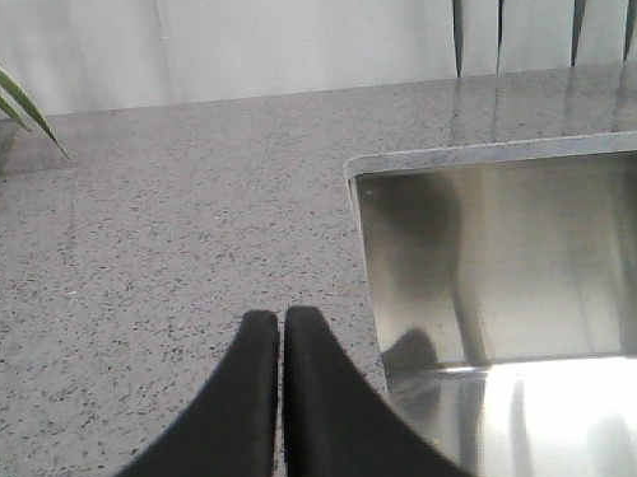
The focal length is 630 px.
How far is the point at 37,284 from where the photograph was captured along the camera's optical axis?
0.334m

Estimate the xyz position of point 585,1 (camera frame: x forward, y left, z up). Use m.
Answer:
(0.585, -0.242, 0.216)

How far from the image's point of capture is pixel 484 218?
48.0cm

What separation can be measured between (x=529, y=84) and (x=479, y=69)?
4.9 centimetres

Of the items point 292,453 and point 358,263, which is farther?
point 358,263

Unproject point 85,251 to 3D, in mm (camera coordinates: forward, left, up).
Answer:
(363, 137, -8)

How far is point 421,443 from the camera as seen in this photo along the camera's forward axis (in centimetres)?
7.7

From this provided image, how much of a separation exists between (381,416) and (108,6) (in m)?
0.566

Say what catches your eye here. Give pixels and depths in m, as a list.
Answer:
- worktop [115, 256]: 0.355 m

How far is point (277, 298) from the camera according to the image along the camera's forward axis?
0.309 m

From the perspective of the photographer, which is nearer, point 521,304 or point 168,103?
point 521,304

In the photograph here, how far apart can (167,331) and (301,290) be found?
0.222 ft

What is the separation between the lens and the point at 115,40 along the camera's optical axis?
1.876 feet

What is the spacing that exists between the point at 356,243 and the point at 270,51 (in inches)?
11.92

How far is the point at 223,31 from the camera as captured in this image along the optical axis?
1.881ft

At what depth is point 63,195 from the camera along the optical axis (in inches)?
17.21

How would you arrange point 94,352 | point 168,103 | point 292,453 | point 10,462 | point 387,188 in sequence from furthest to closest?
point 168,103 → point 387,188 → point 94,352 → point 10,462 → point 292,453

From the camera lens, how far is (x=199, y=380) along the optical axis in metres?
0.261
